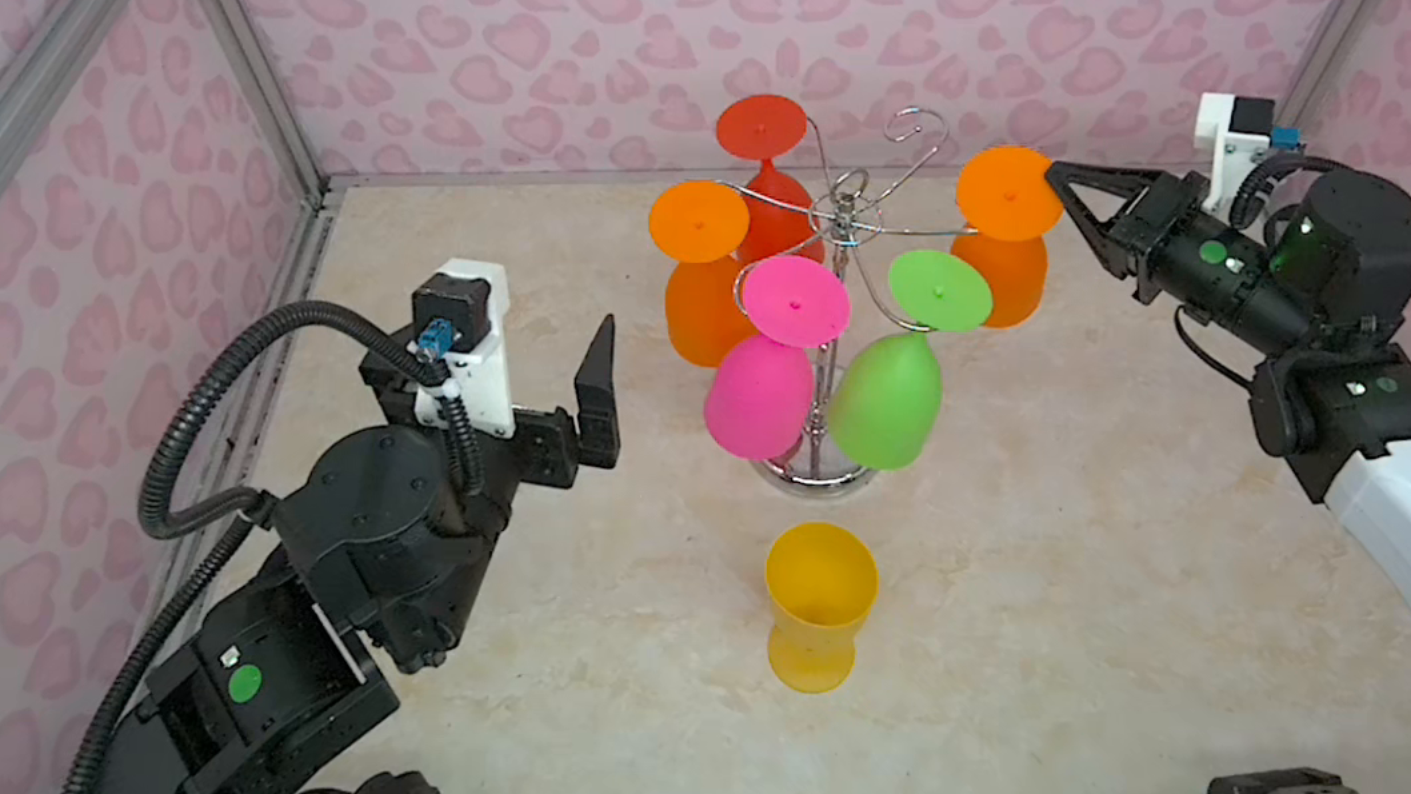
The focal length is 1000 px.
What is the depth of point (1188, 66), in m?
1.15
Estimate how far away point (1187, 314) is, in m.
0.64
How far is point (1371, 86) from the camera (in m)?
1.08
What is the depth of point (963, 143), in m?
1.24
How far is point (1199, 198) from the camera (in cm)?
62.6
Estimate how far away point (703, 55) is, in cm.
113.2
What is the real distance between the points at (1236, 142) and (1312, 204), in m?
0.12
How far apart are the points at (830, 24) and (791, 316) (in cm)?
51.9
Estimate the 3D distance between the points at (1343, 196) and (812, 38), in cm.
65.6
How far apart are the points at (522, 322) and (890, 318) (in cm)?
54.0
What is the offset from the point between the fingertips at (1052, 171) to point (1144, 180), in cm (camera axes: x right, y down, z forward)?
4.6, 1.0, -4.7
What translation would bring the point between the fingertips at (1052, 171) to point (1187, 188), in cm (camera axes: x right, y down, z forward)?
5.6, 1.9, -8.9
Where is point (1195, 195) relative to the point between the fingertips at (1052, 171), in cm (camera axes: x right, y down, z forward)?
5.9, 2.3, -9.2
